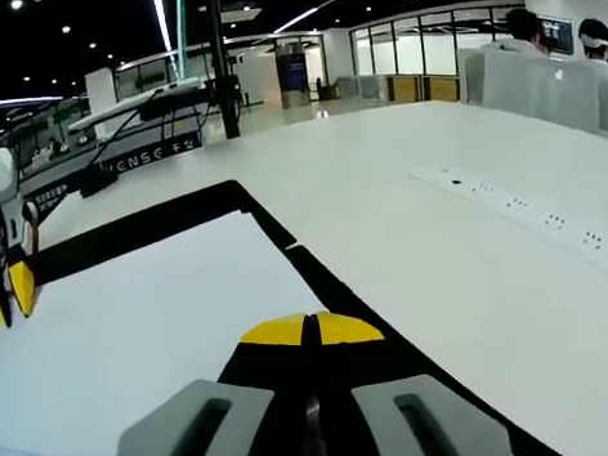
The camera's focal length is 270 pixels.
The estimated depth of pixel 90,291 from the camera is 16.8 centimeters.
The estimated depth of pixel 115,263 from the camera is 20.2 centimeters.
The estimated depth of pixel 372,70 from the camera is 487.5 centimeters.
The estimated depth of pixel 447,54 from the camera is 402.8 centimeters.
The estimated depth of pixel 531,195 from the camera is 20.0 centimeters.
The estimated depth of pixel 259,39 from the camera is 440.5 centimeters.
